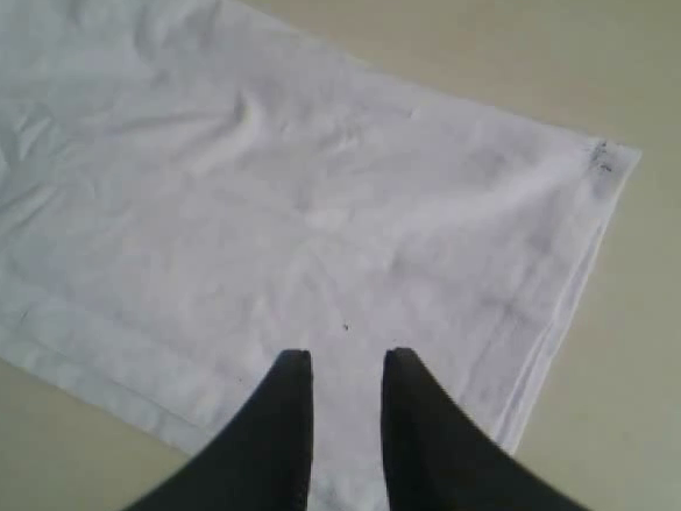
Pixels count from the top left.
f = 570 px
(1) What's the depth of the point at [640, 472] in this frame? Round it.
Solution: about 29 centimetres
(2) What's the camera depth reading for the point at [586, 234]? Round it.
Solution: about 31 centimetres
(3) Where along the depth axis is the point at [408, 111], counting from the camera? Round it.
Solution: about 33 centimetres
